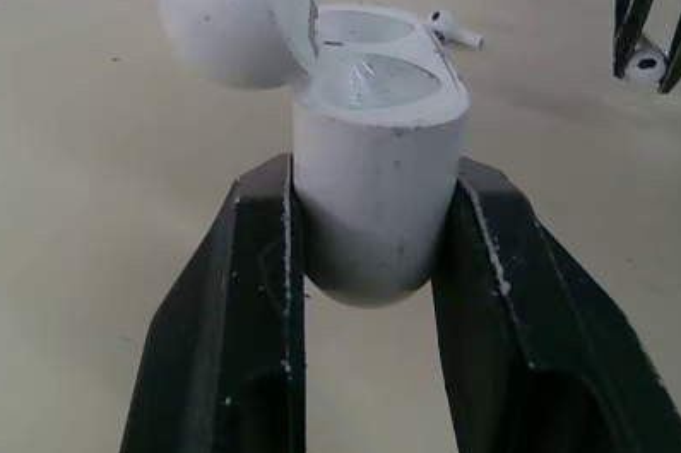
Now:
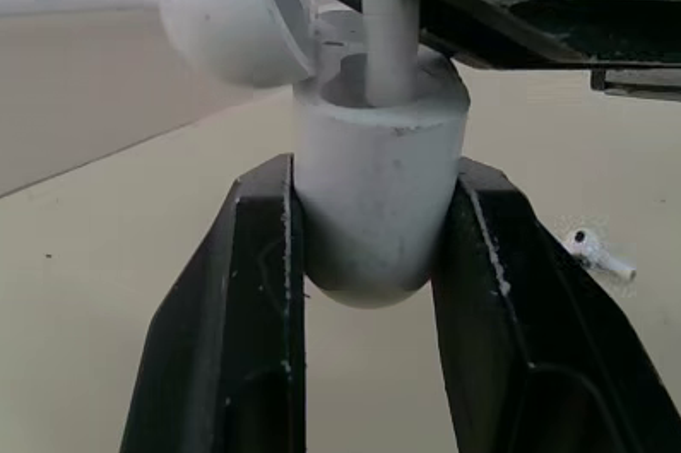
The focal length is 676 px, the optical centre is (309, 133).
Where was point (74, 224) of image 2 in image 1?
out of view
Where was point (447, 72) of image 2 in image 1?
on the gripper
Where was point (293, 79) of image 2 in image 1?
on the gripper
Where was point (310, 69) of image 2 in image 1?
on the gripper
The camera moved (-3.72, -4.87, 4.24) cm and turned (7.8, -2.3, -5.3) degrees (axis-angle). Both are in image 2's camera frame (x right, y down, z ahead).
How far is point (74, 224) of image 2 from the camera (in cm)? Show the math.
In image 1: out of view, so can't triangulate
Depth ≈ 25.3 cm
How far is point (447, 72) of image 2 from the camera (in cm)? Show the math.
In image 1: it moves with the camera, so can't triangulate
Depth ≈ 7.9 cm
